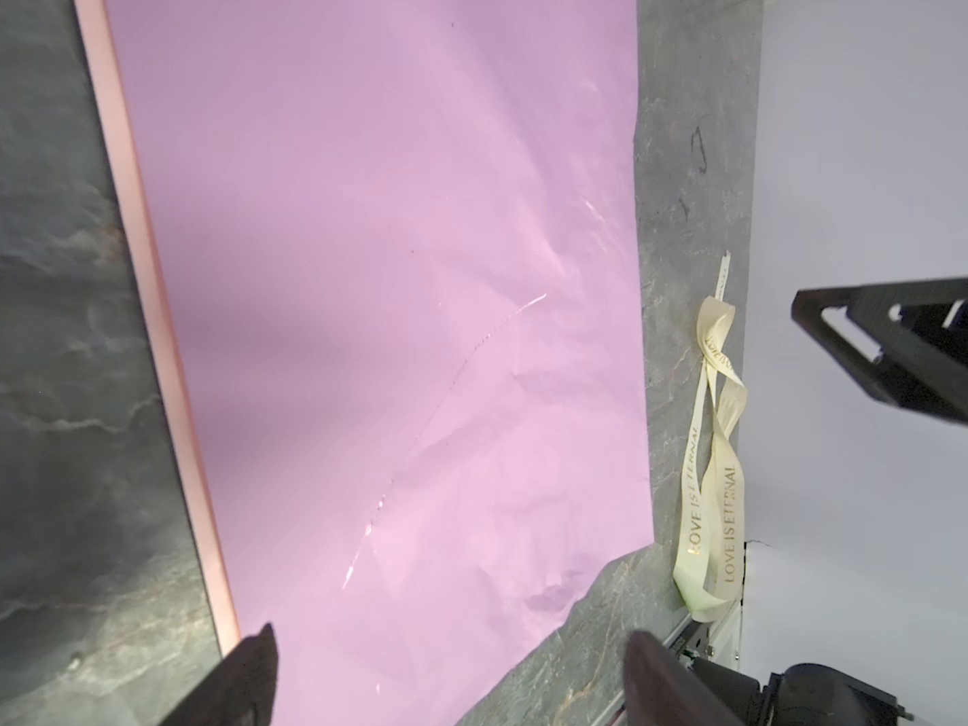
**Does the lilac wrapping sheet at pixel x=398, y=318 appear on the left or right relative to the tool tip?**
I'd say left.

**Could you estimate how far the lilac wrapping sheet at pixel x=398, y=318 is from the camera? No need to be exact.**
I'd estimate 163 mm.

**in my own camera frame should I move up or down so I'm pointing straight at the lilac wrapping sheet at pixel x=398, y=318**
Up.

